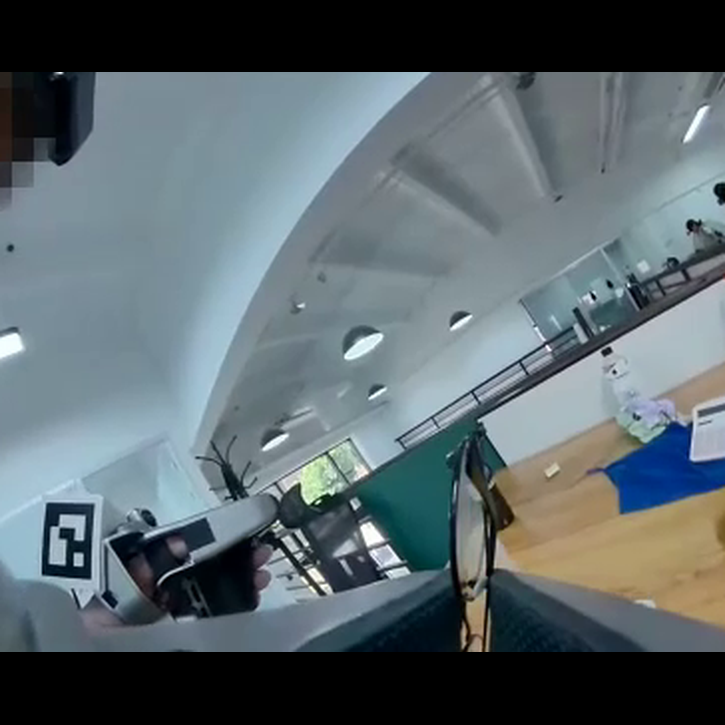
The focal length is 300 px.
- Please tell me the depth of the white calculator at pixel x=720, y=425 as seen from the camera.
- 0.26 metres, roughly.
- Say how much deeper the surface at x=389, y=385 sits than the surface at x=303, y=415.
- 1.18 metres, approximately.
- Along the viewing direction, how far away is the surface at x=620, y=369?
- I'd say 0.55 metres.
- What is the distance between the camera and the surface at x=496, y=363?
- About 5.72 metres.
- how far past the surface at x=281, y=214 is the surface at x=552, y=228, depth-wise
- About 2.91 metres.
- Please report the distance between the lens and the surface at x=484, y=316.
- Approximately 5.69 metres.
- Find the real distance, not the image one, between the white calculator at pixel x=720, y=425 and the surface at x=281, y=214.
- About 1.79 metres.
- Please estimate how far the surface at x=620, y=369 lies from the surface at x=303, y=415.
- That's roughly 5.70 metres.
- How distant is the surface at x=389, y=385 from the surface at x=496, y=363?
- That's roughly 2.54 metres.
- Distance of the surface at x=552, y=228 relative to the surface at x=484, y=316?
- About 2.09 metres.
